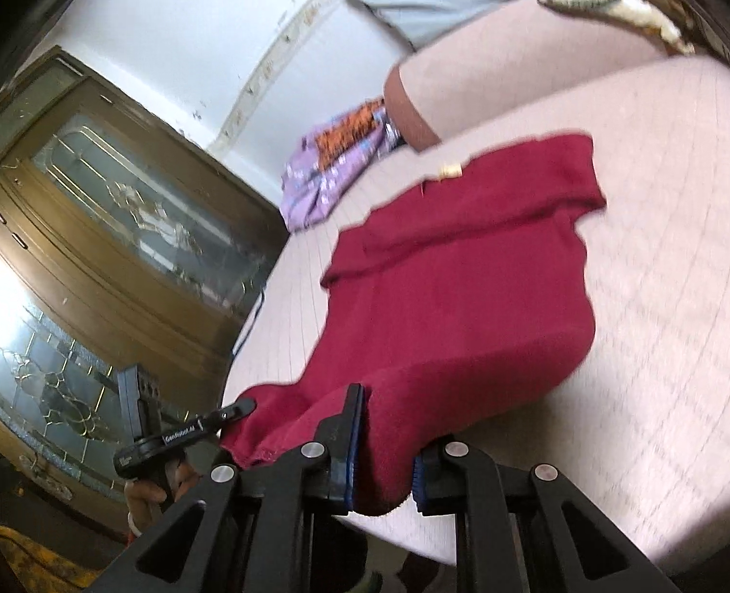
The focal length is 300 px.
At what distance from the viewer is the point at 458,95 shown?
0.523 m

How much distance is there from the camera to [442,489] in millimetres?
64

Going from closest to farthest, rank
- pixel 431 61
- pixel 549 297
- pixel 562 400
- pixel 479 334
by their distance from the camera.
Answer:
pixel 562 400 < pixel 549 297 < pixel 479 334 < pixel 431 61

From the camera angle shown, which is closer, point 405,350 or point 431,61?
point 405,350

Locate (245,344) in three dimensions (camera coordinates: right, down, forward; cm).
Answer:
(-31.2, 12.1, 72.7)

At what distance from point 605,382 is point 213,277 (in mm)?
1295

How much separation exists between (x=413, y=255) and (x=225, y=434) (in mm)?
316

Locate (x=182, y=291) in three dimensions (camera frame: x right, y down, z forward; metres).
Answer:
(-0.746, -0.032, 1.055)

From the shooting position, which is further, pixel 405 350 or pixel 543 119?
pixel 543 119

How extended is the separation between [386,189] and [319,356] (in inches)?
16.68

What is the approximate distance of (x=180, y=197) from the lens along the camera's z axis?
107.6 cm

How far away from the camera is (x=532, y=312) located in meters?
0.209

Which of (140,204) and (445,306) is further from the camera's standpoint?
(140,204)

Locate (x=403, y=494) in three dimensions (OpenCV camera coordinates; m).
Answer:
(0.011, 0.060, 0.076)

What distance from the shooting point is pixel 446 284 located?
1.011 feet

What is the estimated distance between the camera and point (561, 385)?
16.0cm

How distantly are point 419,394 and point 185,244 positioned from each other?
50.39 inches

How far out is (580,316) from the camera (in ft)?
0.565

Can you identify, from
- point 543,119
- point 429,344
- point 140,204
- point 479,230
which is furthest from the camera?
point 140,204

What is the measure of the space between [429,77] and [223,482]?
0.748 meters

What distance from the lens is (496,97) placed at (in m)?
0.484

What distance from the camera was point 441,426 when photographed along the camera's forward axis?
0.089m

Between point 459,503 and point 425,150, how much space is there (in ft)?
2.441
